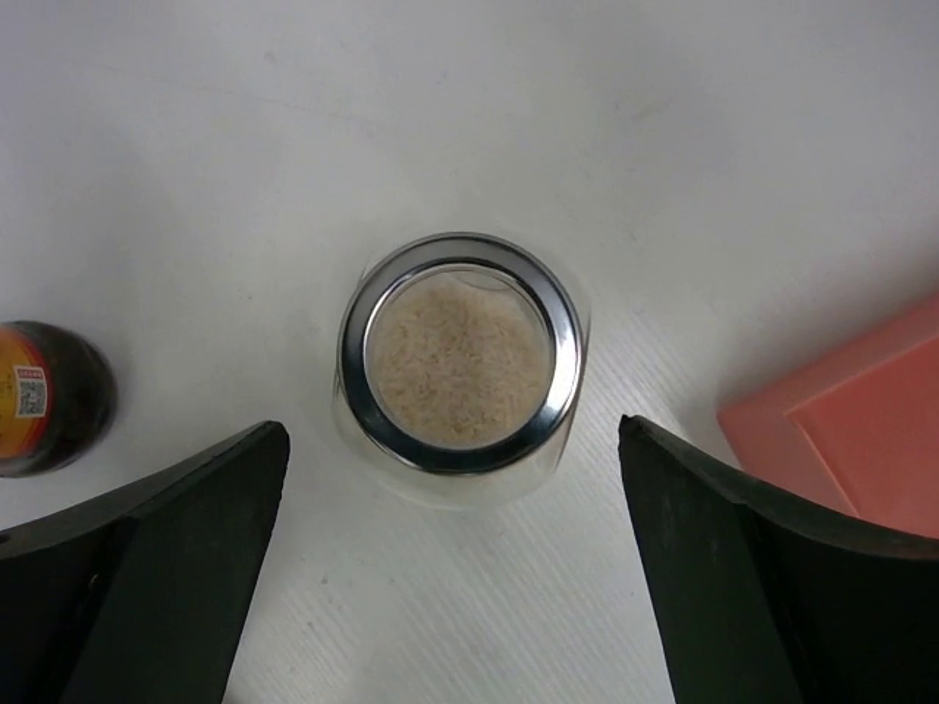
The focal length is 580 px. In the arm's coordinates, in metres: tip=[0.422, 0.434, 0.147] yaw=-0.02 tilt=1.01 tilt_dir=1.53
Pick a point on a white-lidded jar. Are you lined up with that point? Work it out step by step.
White-lidded jar: at (461, 358)
Going straight down, the gripper lands at: (452, 431)
Offset right in the picture ≈ 0.003 m
Offset up in the picture ≈ 0.032 m
Picture right, in the arm's axes = (cos(yaw), sin(yaw)) = (cos(-0.02), sin(-0.02)) = (1.000, -0.020)
Picture up, in the arm's axes = (-sin(yaw), cos(yaw)) = (0.020, 1.000)
Move = offset right * picture right + offset up * picture up = 0.003 * (1.000, -0.020) + 0.032 * (0.020, 1.000) = (0.004, 0.032) m
Target = tip + move = (0.422, 0.434) + (0.004, 0.032) = (0.426, 0.466) m
Distance to move = sqrt(0.004^2 + 0.032^2) = 0.032 m
Lined up (within 0.02 m)? 0.032 >= 0.02, so no
